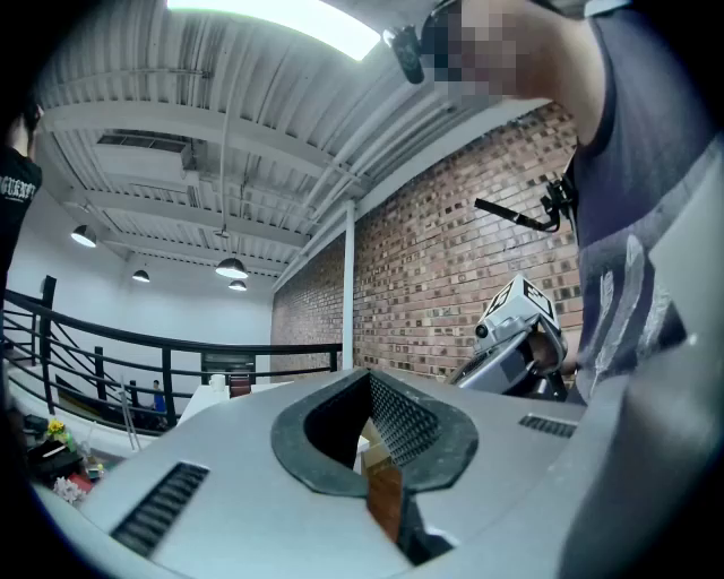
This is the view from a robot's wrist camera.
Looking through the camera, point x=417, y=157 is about 1.26 meters away.
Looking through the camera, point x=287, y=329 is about 3.63 meters away.
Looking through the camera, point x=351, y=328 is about 1.50 meters away.
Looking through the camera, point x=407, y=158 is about 1.57 meters away.
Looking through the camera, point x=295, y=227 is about 3.00 meters away.
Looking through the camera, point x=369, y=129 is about 1.08 meters away.
